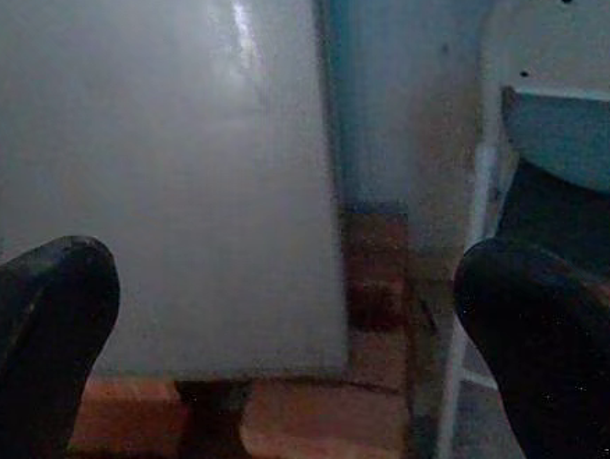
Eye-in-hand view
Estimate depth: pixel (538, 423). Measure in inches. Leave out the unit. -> 3.2
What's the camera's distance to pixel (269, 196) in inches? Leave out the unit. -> 23.2
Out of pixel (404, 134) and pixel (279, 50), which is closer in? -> pixel (279, 50)
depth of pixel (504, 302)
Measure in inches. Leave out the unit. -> 3.6
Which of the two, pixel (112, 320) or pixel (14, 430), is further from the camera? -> pixel (112, 320)
